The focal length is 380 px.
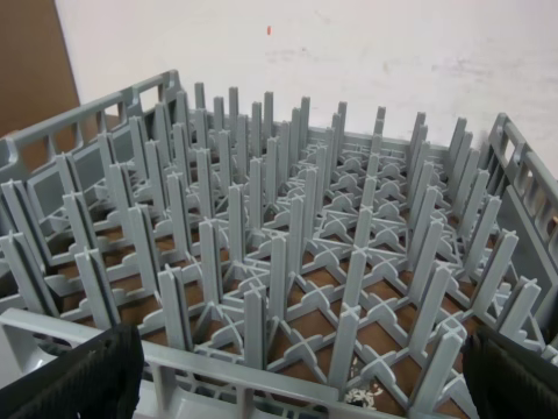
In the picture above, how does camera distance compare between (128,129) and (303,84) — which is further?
(303,84)

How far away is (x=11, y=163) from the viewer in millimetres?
350

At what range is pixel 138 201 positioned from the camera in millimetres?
429

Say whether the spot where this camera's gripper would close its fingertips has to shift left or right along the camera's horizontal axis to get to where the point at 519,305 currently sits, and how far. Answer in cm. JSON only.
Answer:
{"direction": "right", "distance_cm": 14.5}

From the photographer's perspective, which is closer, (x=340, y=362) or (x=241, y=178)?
(x=340, y=362)

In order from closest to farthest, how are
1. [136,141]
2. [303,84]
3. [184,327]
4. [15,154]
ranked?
1. [184,327]
2. [15,154]
3. [136,141]
4. [303,84]

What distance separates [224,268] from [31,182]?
0.678ft

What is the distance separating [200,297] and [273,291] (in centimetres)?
7.6

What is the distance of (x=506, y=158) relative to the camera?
1.408ft

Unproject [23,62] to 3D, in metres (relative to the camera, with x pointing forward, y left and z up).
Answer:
(0.577, 0.374, 0.216)

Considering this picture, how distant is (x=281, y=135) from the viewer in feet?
1.59

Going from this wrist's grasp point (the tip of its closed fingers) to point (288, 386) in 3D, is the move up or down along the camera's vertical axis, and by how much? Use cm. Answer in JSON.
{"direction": "down", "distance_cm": 3.9}

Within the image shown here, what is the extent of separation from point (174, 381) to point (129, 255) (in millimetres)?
179

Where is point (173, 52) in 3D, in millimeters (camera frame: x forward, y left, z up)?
(598, 163, 243)

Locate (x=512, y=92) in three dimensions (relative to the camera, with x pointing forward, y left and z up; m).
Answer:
(0.501, -0.324, 0.163)

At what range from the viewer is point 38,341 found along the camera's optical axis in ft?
0.66

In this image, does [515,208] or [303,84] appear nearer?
[515,208]

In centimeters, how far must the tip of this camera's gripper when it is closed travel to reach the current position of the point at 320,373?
17.4

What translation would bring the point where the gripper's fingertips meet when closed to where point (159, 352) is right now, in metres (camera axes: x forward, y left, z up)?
(0.073, 0.058, -0.028)

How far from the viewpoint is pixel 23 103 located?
1.933ft

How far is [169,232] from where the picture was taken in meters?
0.39

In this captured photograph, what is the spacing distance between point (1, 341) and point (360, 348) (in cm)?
20.9

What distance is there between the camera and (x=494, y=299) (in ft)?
0.99

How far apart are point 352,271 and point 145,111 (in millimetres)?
400

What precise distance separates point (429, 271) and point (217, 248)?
164 mm

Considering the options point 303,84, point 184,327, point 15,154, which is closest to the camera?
point 184,327

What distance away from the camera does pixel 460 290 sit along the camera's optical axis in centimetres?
32.8
